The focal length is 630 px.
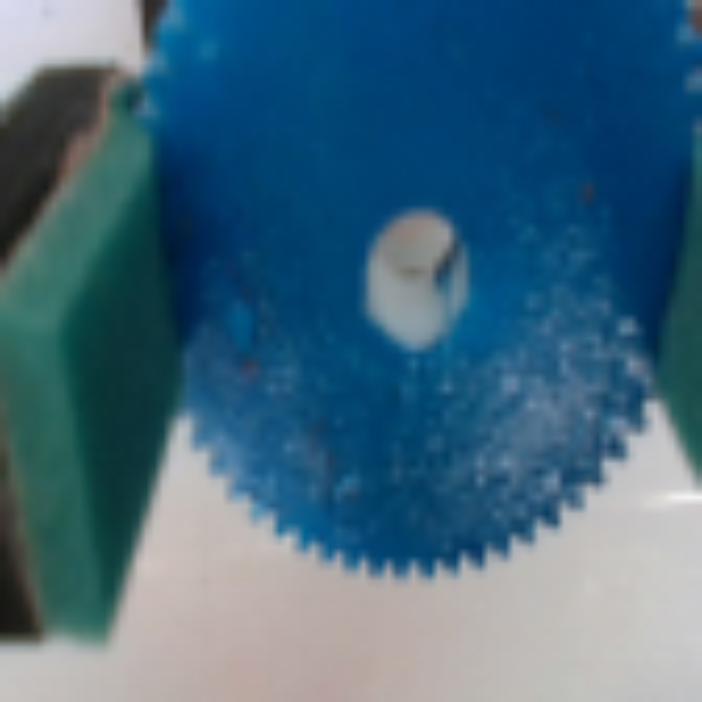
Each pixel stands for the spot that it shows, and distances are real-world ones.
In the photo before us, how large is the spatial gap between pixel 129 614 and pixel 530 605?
0.292 m

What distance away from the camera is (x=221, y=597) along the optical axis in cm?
41.9

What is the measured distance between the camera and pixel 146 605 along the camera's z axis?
1.386ft

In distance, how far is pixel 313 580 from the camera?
41.3 centimetres

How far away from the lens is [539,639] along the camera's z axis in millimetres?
423

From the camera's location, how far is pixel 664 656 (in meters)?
0.425

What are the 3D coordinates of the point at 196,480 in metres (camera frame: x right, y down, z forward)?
(-0.102, 0.082, 0.394)

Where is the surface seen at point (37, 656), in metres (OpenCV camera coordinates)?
(-0.257, 0.246, 0.447)

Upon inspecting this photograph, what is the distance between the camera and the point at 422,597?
41.4 centimetres

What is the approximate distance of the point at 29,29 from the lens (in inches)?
13.07

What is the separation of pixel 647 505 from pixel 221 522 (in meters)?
0.288

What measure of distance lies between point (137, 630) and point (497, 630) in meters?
0.266

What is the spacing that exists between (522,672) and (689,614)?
0.438 ft

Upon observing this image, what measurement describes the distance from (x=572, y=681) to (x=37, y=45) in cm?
57.8

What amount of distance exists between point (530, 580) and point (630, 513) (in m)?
0.083

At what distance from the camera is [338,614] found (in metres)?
0.420

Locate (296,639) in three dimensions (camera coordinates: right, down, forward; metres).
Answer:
(-0.042, 0.208, 0.429)

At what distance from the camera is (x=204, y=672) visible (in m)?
0.444
